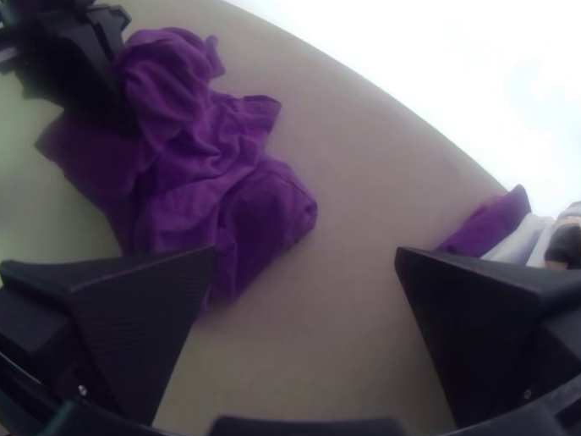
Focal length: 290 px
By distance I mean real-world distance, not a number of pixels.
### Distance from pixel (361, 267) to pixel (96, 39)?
0.299 metres

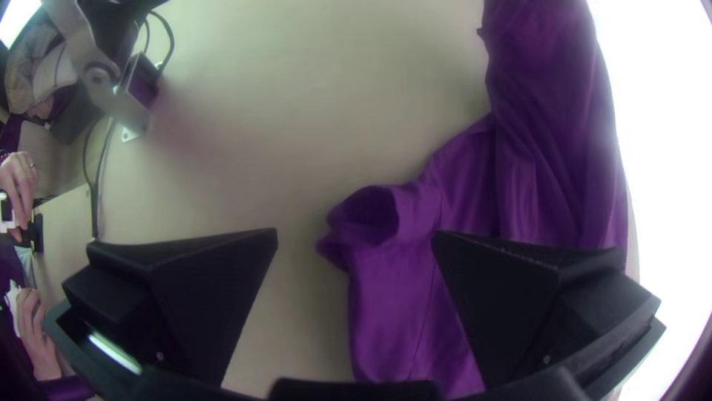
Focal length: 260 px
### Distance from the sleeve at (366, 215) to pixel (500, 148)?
0.140 metres

